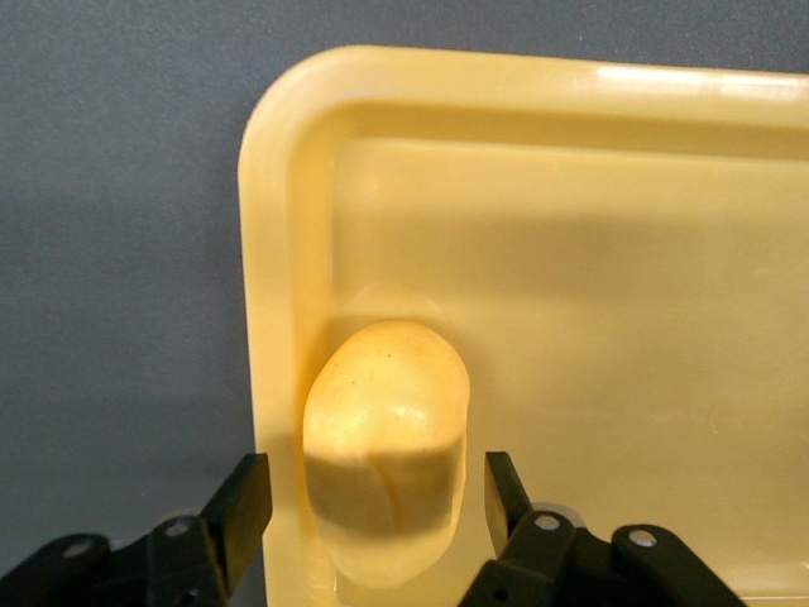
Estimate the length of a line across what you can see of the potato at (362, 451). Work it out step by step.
Actual size ≈ 5.3 cm
Edge pixels: (302, 449), (465, 457)
Apparent size = √((465 - 302)² + (457 - 449)²) = 163 px
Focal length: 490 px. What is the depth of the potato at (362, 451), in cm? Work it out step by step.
Depth = focal length × actual size / apparent size = 490 × 5.3 / 163 = 15.9 cm
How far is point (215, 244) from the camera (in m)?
0.17
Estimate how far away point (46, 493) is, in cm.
20.4
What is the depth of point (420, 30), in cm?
15.6
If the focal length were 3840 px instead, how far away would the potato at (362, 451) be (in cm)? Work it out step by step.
Depth = focal length × actual size / apparent size = 3840 × 5.3 / 163 = 124.9 cm
